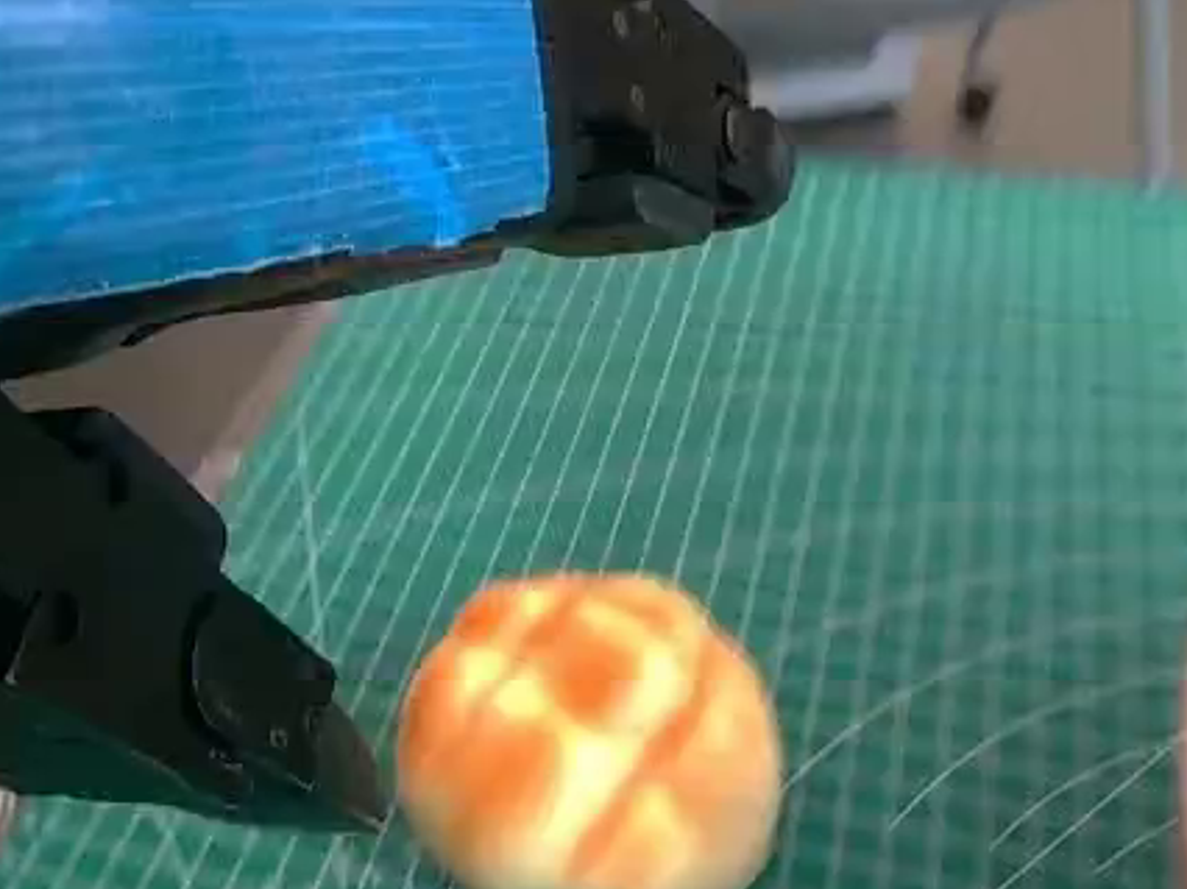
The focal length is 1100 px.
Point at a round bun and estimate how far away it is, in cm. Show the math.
Position in the image: (592, 753)
Edge pixels: (397, 756), (781, 756)
Apparent span = 781 − 397 = 384 px
Actual span ≈ 7.5 cm
Depth = focal length × actual span / apparent span = 1100 × 7.5 / 384 = 21.5 cm
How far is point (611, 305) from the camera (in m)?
0.347
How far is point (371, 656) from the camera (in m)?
0.274
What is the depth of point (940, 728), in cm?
24.2
